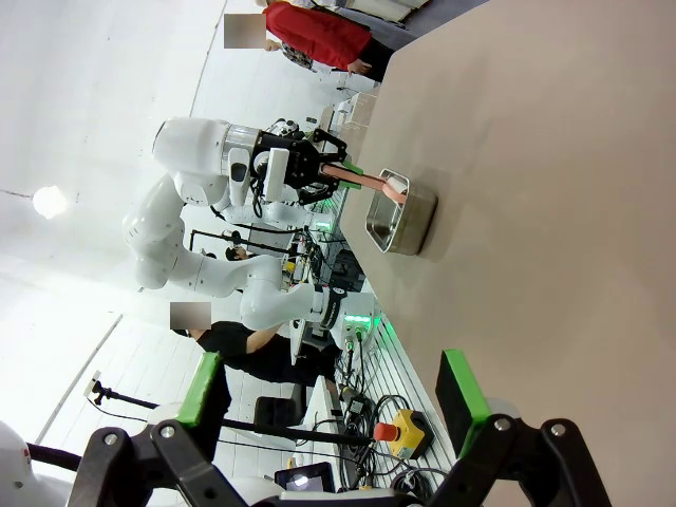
Query: How far from the camera would you say the pan near column 401, row 224 is? [m] Return JSON.
Result: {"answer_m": 0.576}
Query: Distance between pixel column 494, row 465 and the pan near column 401, row 224 please
[m] Return JSON.
Result: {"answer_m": 0.513}
Query: Which of these two is further from the camera: pixel column 494, row 465, pixel column 606, row 227? Return JSON.
Result: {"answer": "pixel column 606, row 227"}
Query: From where this photo was taken, how far away is pixel column 180, row 104? [m] Return JSON.
Result: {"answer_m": 3.879}
